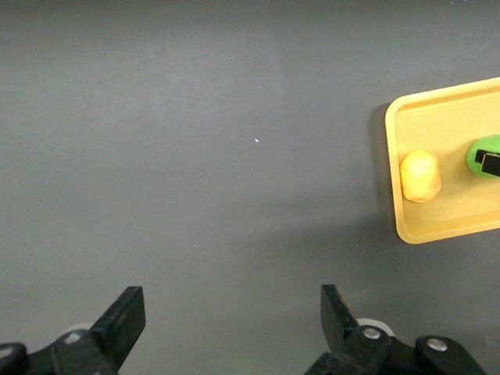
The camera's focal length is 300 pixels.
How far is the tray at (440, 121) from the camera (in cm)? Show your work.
True span: about 26.2 cm
Opposite edges: (441, 89), (456, 235)
Span in the image = sqrt((456 - 441)^2 + (235 - 89)^2) = 147 px
Depth = focal length * true span / span in the image = 300 * 26.2 / 147 = 53.5 cm
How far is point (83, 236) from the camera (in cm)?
55.6
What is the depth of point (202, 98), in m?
0.517
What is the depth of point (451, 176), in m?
0.548
